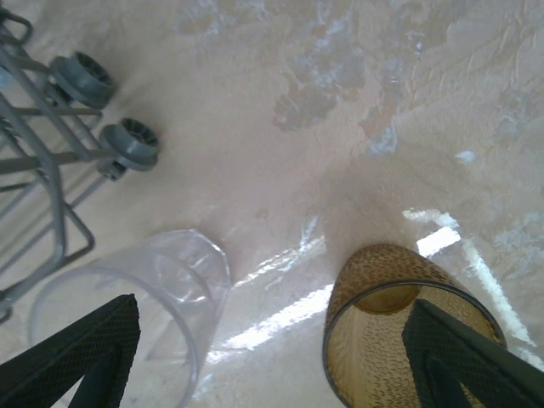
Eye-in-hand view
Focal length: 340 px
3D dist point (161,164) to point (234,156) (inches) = 2
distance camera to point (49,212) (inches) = 10
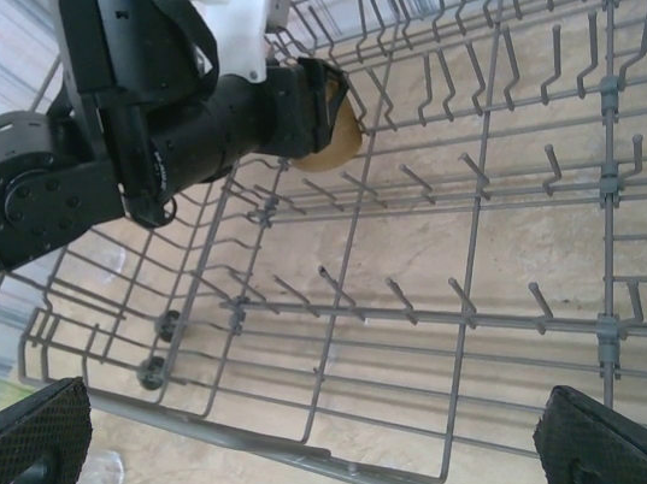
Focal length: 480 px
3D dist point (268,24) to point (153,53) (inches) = 4
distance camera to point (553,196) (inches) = 15
